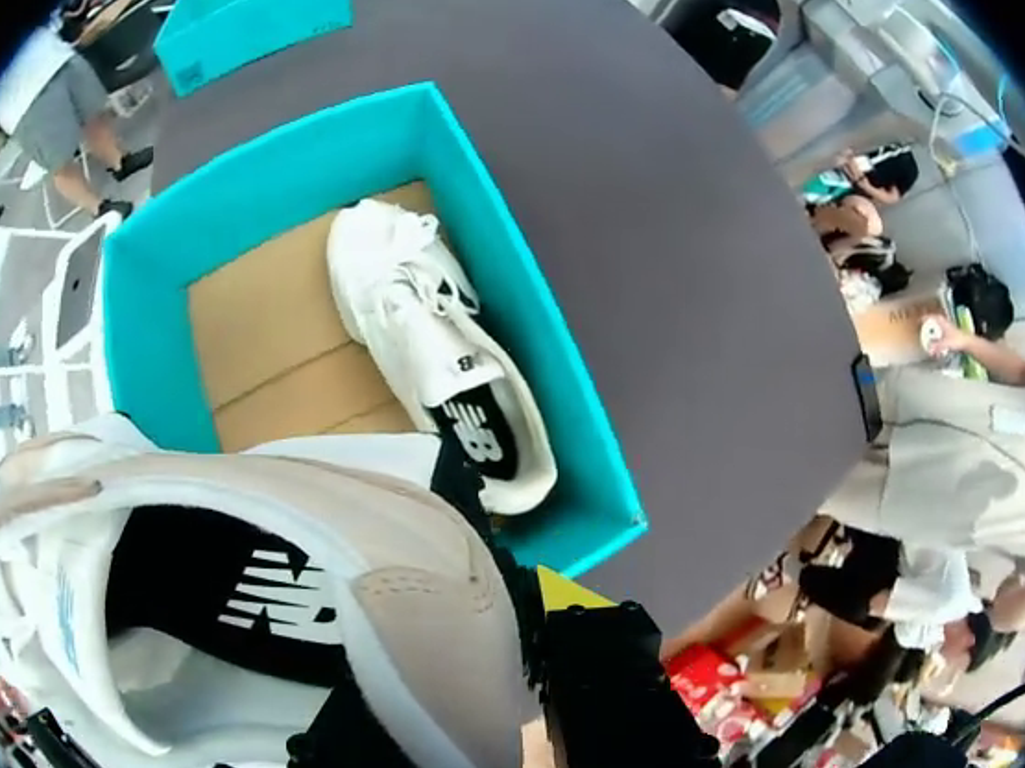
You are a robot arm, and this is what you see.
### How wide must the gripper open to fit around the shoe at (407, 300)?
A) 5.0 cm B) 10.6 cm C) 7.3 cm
C)

